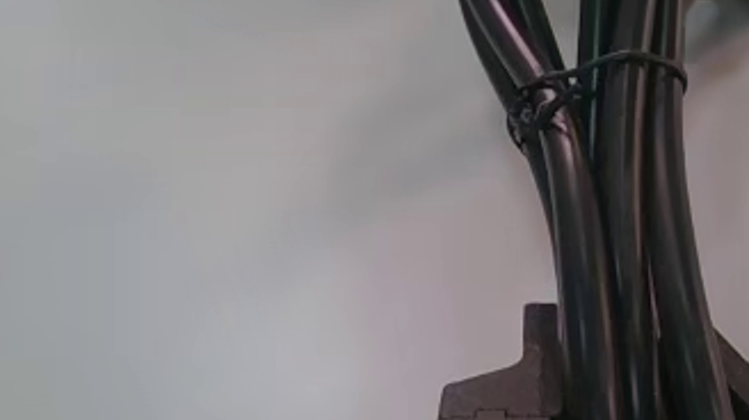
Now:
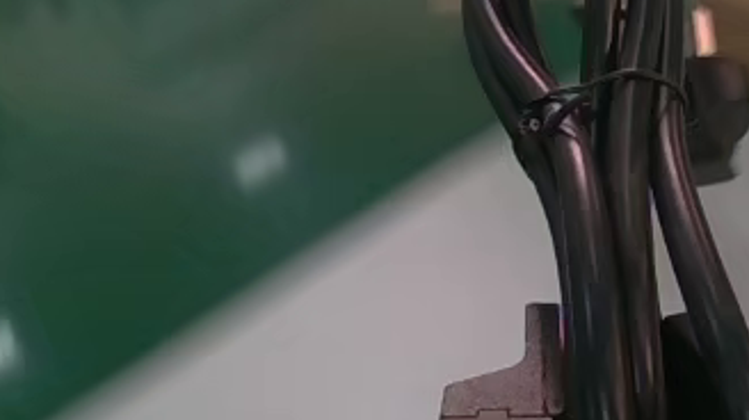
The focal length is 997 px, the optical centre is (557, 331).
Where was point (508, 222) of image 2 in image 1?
out of view
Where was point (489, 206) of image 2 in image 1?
out of view
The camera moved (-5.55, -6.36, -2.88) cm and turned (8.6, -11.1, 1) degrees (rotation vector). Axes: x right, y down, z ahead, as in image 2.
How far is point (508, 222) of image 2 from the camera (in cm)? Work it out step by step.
In image 1: out of view, so can't triangulate
Estimated depth: about 41.5 cm
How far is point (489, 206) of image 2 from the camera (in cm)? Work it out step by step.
In image 1: out of view, so can't triangulate
Estimated depth: about 42.7 cm
